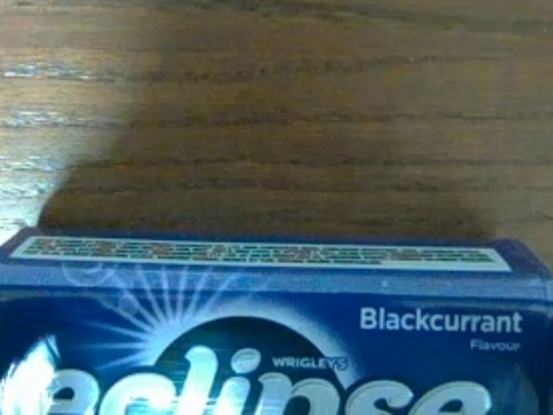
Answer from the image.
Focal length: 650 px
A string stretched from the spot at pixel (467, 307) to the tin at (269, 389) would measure 0.026 metres.
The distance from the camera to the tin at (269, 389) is 0.081 metres.
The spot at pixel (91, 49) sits 0.099 metres from the camera.
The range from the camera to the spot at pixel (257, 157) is 0.103 metres.
